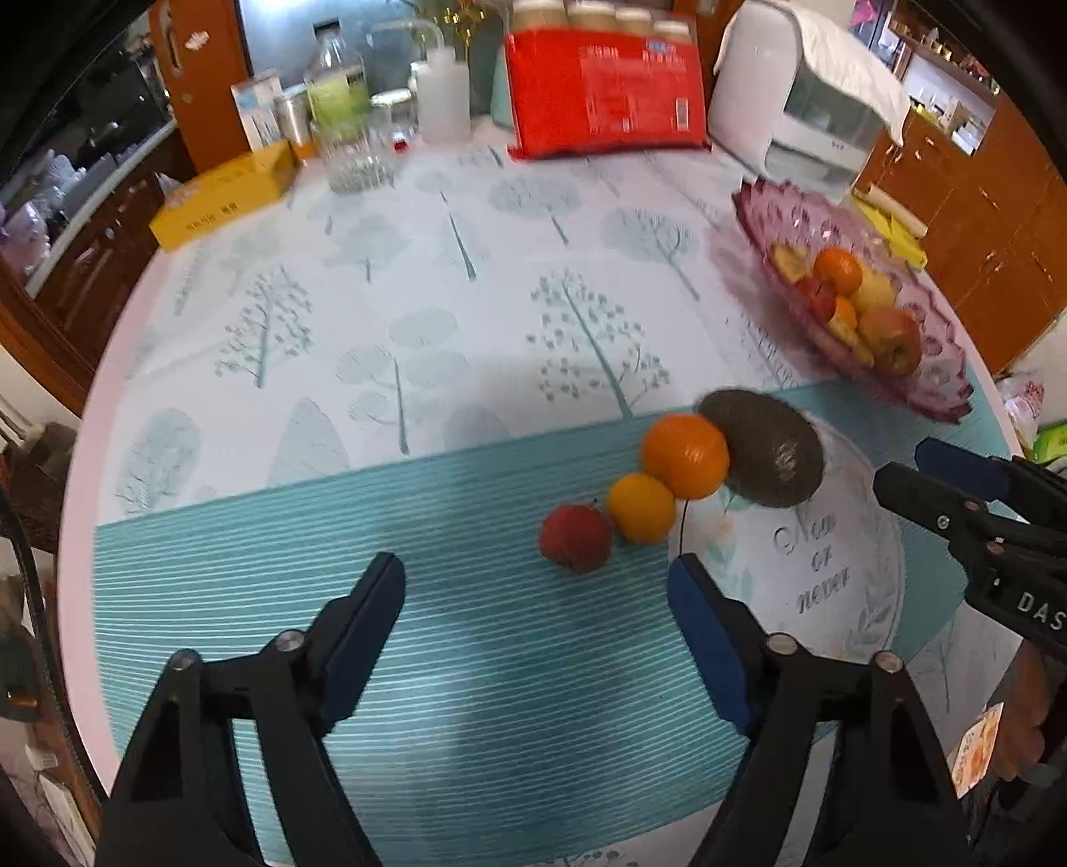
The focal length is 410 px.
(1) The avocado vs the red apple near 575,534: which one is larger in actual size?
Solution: The avocado
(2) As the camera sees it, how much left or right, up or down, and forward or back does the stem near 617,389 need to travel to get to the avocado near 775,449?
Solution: Right: 2.7 inches, down: 1.4 inches, back: 2.5 inches
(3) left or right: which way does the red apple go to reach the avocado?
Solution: Right
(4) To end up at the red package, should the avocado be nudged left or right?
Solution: Left
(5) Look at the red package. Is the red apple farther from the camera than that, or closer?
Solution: Closer
